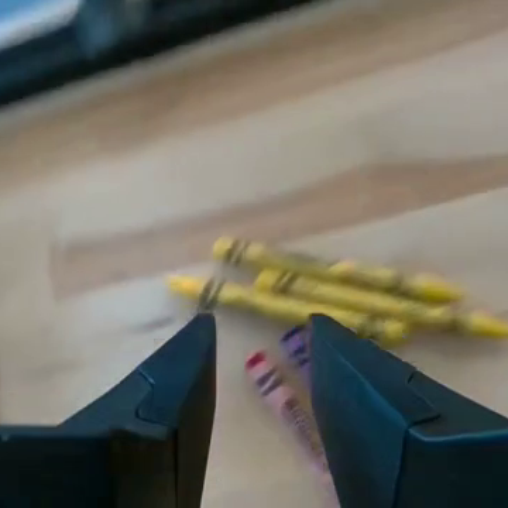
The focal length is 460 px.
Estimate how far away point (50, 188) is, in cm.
20.6
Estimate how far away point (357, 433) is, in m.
0.07
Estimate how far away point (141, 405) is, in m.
0.06
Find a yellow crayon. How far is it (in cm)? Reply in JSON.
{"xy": [213, 291], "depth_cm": 18.4}
